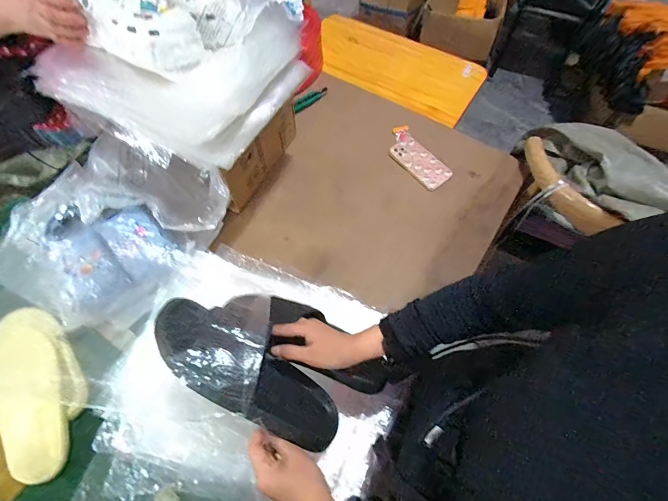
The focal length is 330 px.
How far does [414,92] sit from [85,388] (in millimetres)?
1034

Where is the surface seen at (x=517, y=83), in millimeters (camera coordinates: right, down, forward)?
(871, -796, 1567)

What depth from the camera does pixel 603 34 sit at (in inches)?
48.32

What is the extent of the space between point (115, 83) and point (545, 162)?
919 millimetres

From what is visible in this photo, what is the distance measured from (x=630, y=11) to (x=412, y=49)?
0.862m

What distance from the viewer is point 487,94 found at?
1620 mm

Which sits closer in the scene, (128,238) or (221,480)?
(221,480)

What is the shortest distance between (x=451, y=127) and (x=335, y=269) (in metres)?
0.501

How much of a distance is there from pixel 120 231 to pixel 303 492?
572mm

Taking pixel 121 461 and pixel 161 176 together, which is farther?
pixel 161 176

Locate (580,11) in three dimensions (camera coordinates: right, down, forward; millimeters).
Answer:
(936, -911, 1255)

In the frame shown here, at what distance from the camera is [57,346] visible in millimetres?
611

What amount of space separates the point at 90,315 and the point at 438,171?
81.1 centimetres

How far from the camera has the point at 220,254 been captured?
2.154 feet

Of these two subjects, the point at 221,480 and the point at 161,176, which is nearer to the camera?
the point at 221,480

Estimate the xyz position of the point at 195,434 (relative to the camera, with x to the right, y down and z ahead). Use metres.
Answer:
(-0.228, 0.303, 0.543)

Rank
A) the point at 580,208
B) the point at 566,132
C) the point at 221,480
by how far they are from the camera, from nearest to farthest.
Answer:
the point at 221,480
the point at 580,208
the point at 566,132

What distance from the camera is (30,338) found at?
0.577m

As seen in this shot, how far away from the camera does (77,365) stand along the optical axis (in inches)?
24.75

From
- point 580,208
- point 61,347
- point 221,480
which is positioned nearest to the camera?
point 221,480

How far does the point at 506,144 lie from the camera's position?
157.8cm

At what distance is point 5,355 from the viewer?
1.813ft

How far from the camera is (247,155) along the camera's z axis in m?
0.719
